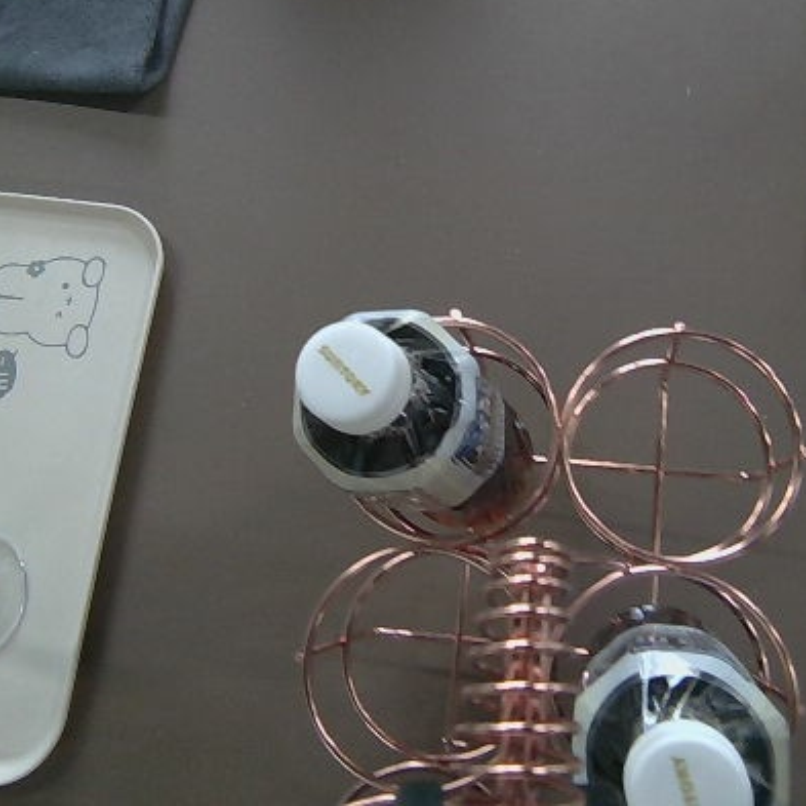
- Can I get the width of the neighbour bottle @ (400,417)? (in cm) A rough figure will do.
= 6
